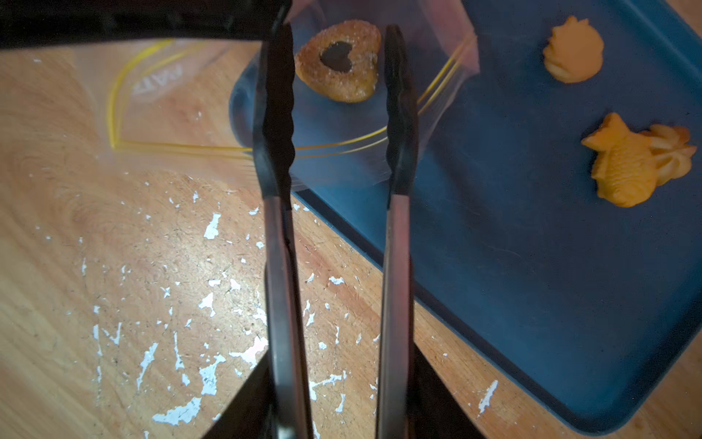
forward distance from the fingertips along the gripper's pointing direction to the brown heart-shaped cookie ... 134 mm.
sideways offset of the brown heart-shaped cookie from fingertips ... Left 4 mm.
